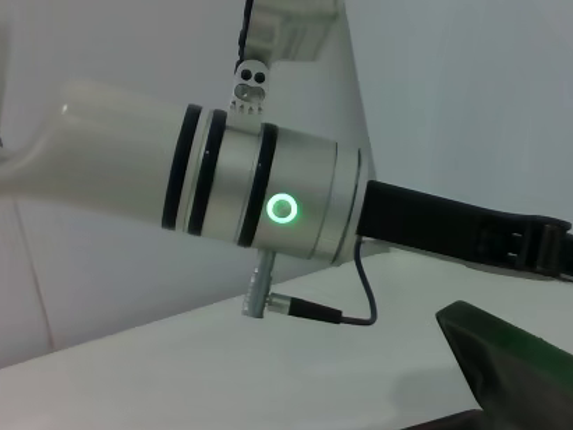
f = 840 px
Could you check which is nearer to the camera, the spot at 215,226 or the spot at 371,9? Answer: the spot at 215,226
How much more distant from the viewpoint is the spot at 184,272 than the spot at 289,238? Report lengths in centimeters. Roughly is fine. Say it as you would aloud. Answer: forty-six centimetres
In this picture, how far from the camera is the spot at 286,402? Report lengths in centimeters. Roughly is fine. Say it as you would aloud. Answer: fifty-five centimetres
